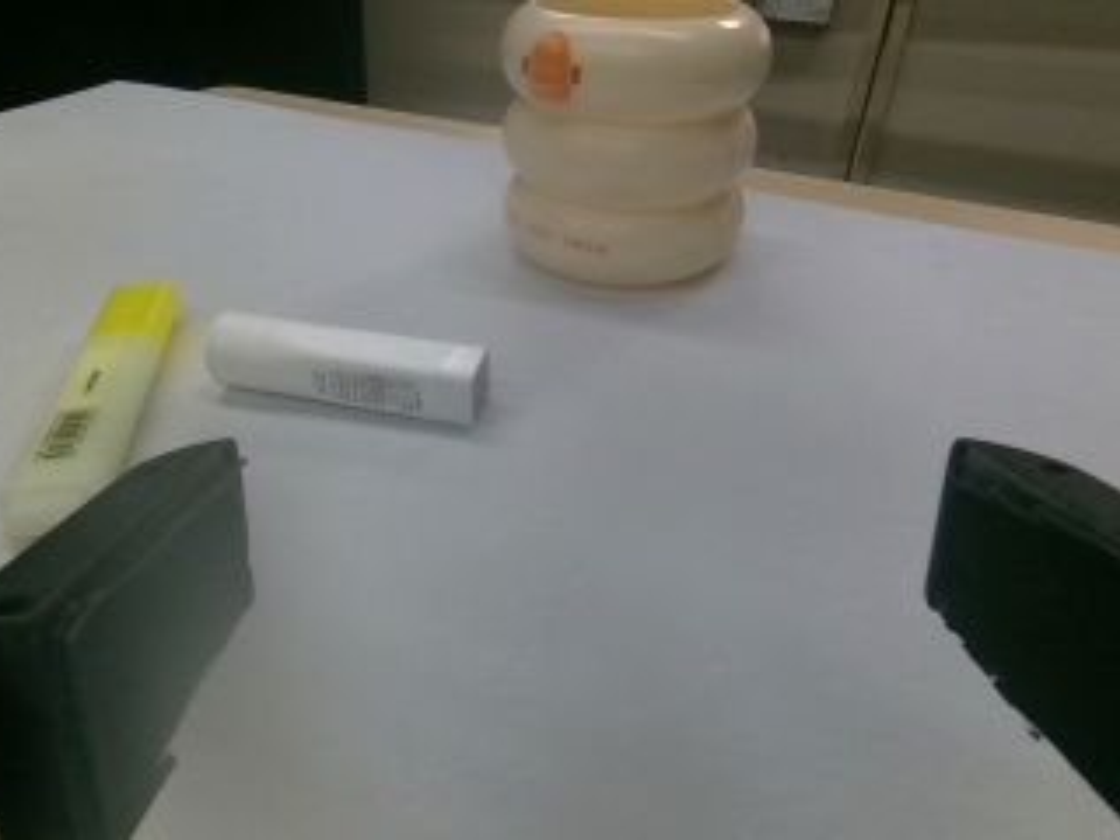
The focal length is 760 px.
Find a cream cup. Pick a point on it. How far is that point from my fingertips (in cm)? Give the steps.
Where the fingertips would meet: at (580, 463), depth ≈ 11.2 cm
Cream cup: at (649, 61), depth ≈ 25.8 cm
Ahead = object depth − fingertip depth = 25.8 − 11.2 = 14.6 cm
Right of the fingertips ≈ 3.5 cm
Down from the fingertips ≈ -12.8 cm
Total distance = √(ahead² + right² + down²) = √(14.6² + 3.5² + (-12.8)²) = 19.7 cm
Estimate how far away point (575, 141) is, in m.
0.278
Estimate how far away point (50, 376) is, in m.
0.260
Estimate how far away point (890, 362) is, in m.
0.265
